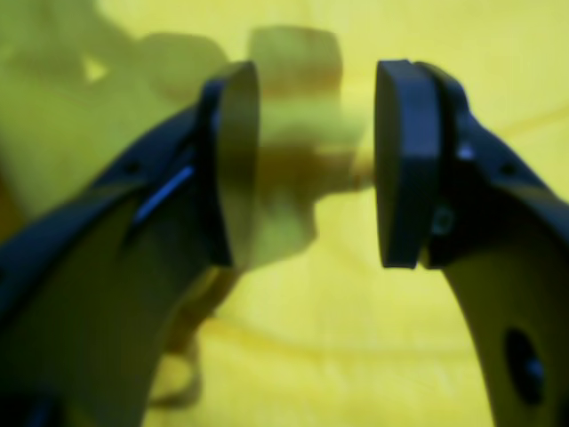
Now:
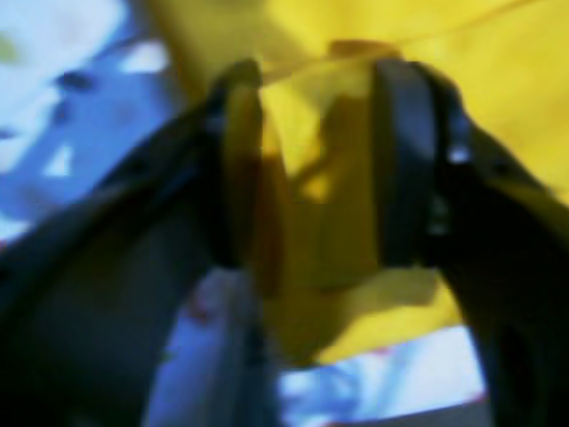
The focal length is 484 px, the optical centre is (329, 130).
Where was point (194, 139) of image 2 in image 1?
on the gripper
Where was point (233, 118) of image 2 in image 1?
on the gripper
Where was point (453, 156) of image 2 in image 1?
on the gripper
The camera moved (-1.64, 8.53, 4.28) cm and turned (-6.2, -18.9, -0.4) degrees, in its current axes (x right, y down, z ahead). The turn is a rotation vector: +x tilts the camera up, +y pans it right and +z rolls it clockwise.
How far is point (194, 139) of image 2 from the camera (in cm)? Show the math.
In image 1: it moves with the camera, so can't triangulate
Estimated depth ≈ 9.5 cm
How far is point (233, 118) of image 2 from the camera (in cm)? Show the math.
In image 1: it moves with the camera, so can't triangulate
Estimated depth ≈ 9.8 cm
